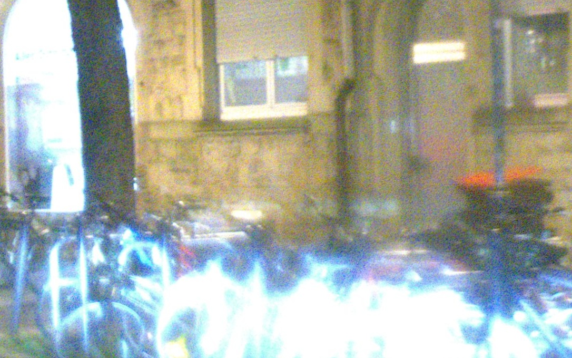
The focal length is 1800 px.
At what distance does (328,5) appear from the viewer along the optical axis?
19.2 m

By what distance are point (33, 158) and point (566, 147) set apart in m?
9.61

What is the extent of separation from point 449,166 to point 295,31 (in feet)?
8.63

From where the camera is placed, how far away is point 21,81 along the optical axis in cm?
2412

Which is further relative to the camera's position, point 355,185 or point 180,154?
point 180,154

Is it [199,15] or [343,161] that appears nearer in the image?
[343,161]

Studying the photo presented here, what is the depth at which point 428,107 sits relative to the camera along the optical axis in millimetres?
18473

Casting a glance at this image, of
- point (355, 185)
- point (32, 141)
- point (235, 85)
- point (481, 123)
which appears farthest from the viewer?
point (32, 141)

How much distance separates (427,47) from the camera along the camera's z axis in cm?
1845

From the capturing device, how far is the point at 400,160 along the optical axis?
18531 millimetres

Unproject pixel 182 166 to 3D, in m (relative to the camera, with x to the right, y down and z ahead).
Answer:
(-1.23, -0.15, 21.45)

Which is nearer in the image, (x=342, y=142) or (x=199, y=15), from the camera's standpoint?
(x=342, y=142)

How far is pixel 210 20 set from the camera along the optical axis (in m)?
21.1

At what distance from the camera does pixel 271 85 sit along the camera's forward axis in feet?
67.8

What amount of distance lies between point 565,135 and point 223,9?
19.4 feet

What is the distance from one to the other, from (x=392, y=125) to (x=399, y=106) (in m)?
0.21

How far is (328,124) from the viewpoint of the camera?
758 inches

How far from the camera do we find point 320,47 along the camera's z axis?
1968cm

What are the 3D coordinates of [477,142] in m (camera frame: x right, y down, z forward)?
(1.86, -0.35, 17.56)

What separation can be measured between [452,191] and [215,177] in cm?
360

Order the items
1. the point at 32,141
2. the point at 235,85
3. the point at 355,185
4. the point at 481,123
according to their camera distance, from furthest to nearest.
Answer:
the point at 32,141
the point at 235,85
the point at 355,185
the point at 481,123

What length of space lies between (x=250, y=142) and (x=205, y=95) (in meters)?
1.23

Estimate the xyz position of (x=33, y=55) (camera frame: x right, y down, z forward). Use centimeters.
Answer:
(-341, -166, 2427)
